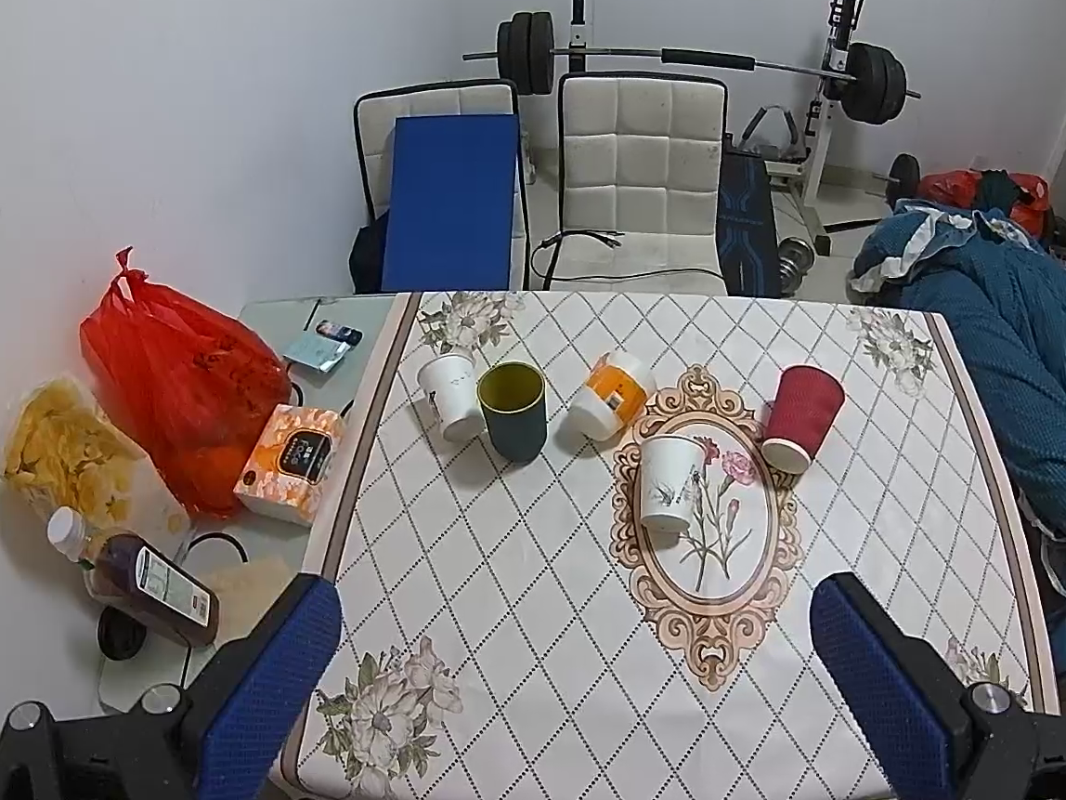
Operator: Could a parallel gripper set to 0.13 m close around the green cup located at (512, 411)?
Robot: yes
Operator: What is the true 3D distance from the orange cup located at (613, 399) to the table located at (756, 782)?
Robot: 0.440 m
Operator: how long is the thing, the green cup located at (512, 411)
Robot: 0.119 m
Operator: What is the Euclidean distance between the white cup located at (448, 396) and the green cup located at (512, 411)?
Robot: 0.083 m
Operator: Which one is less deep in the scene, the table located at (756, 782) or the orange cup located at (613, 399)?
Robot: the table
